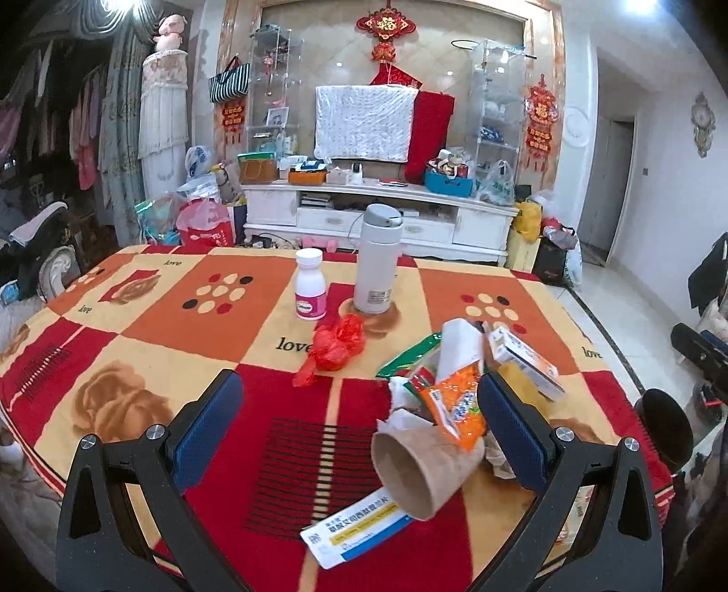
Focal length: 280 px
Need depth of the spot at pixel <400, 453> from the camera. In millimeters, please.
about 218 millimeters
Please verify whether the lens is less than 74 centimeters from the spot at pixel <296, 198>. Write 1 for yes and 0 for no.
0
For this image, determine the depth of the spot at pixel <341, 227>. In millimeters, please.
about 1821 millimeters
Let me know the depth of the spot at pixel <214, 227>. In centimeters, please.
about 151.2 centimeters
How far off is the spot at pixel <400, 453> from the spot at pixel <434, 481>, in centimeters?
about 5.6 centimeters
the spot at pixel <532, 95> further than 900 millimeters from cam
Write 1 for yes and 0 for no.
1
